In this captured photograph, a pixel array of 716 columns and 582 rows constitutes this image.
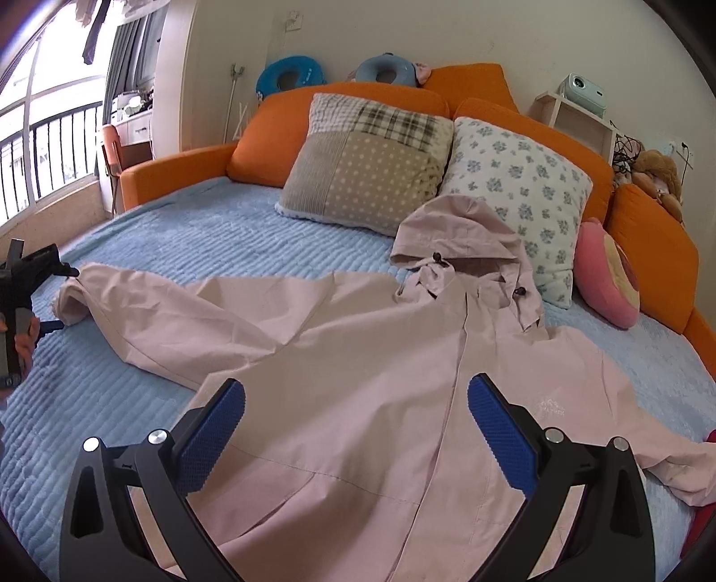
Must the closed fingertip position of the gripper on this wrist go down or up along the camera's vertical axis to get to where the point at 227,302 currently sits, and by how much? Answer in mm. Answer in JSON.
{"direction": "up", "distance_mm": 31}

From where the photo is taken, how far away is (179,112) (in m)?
0.760

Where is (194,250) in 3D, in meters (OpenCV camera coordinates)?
(-0.330, -0.097, 0.482)

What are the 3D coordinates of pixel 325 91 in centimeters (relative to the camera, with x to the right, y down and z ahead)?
(-10.9, -68.9, 72.1)

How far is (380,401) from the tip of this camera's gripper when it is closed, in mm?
148

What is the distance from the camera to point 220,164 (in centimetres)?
82.4

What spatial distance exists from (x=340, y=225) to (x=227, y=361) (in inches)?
19.36

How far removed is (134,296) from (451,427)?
1.493 feet

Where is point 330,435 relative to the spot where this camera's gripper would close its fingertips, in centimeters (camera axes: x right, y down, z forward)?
(-2.6, 9.0, 10.1)

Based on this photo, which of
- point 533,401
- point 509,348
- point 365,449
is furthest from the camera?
point 509,348

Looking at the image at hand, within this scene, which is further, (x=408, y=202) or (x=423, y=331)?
(x=408, y=202)

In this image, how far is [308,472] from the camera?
0.649 feet

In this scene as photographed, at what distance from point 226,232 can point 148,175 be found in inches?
15.28

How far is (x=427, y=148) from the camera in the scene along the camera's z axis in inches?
22.56

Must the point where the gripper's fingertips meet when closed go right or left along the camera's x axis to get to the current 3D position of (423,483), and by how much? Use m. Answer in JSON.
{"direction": "right", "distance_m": 0.055}

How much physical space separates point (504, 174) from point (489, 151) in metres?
0.070

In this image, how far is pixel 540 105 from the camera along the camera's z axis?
27.14 inches

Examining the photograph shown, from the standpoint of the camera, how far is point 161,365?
0.831 feet

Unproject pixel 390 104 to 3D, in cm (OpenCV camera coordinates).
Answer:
(9.7, -56.7, 66.0)

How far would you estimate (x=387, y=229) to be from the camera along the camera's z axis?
24.90 inches

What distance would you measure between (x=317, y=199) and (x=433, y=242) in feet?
0.947

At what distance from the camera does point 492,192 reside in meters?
0.521

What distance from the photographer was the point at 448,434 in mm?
232

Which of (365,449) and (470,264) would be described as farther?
(470,264)

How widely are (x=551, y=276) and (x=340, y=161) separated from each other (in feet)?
1.794

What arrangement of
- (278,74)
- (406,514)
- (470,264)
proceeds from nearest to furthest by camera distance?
1. (406,514)
2. (470,264)
3. (278,74)

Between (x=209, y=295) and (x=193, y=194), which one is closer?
(x=209, y=295)
